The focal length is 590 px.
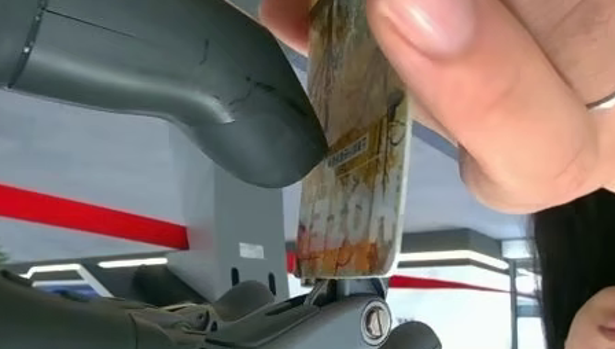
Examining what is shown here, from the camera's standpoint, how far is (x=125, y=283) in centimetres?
112.6

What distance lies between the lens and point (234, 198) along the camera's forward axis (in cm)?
120.2

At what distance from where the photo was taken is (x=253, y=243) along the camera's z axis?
121.1cm

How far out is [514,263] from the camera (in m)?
5.214

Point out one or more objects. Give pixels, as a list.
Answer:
- gold-patterned card (353, 110)

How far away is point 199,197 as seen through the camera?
3.942 ft

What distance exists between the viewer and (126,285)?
112.7 cm
